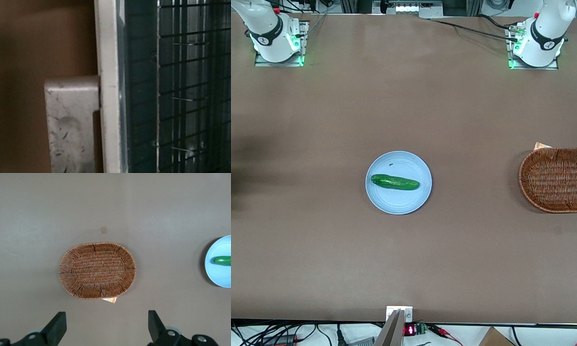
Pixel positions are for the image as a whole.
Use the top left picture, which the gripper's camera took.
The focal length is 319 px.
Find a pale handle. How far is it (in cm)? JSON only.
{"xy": [71, 131], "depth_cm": 15.1}
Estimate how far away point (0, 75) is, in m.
0.278
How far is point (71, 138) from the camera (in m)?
0.152
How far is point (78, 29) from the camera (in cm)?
31.6
